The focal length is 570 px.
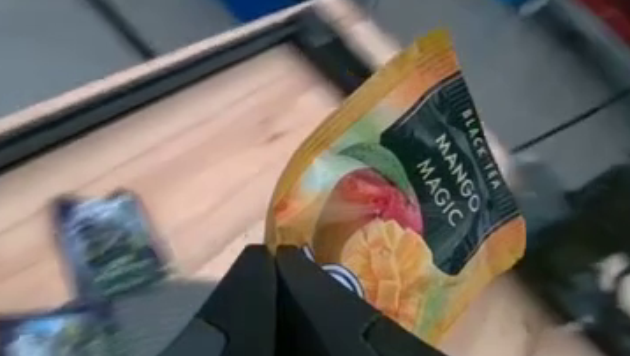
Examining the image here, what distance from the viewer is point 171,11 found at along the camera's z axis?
200.6 cm

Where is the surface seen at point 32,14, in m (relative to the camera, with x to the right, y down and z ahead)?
(-0.855, -0.495, 1.607)

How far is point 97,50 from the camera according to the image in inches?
65.92

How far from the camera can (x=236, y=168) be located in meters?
0.482

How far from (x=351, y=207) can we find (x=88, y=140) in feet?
1.105

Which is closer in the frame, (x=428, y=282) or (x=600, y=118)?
(x=428, y=282)

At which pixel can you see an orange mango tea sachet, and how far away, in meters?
(407, 198), 0.133 meters

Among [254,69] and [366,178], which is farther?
[254,69]

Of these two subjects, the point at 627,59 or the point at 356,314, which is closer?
the point at 356,314

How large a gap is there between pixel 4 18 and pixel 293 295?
1.773 meters

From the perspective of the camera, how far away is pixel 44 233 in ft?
1.130

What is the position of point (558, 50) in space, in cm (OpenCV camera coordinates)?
(161.0, -86.2, 414.1)

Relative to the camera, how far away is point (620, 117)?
390.9 centimetres

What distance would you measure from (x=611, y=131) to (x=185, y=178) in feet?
12.238

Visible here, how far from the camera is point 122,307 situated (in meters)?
0.344

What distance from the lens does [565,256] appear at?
60.4 cm

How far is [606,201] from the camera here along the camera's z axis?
22.22 inches

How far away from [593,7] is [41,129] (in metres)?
4.328
